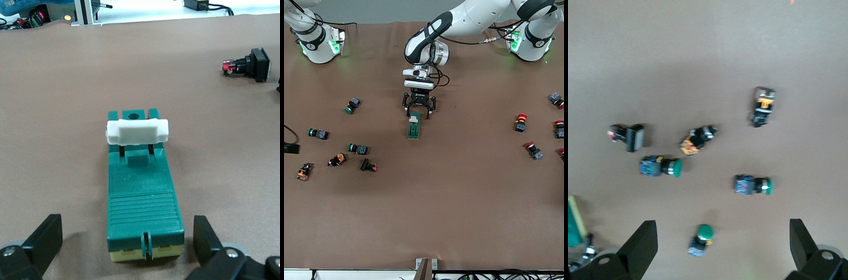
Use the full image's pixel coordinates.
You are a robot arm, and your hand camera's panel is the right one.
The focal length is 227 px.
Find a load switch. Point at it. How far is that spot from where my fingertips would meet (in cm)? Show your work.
Where the fingertips would meet: at (723, 223), depth ≈ 16.4 cm
Load switch: at (651, 166), depth ≈ 45.5 cm
Forward = object depth - fingertip depth = 45.5 - 16.4 = 29.1 cm
Right of the fingertips ≈ -16.6 cm
Down from the fingertips ≈ -0.8 cm
Total distance = sqrt(forward^2 + right^2 + down^2) = sqrt(29.1^2 + (-16.6)^2 + (-0.8)^2) = 33.5 cm
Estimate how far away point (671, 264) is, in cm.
59.5
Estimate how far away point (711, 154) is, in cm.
48.3
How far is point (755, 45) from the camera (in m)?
0.408
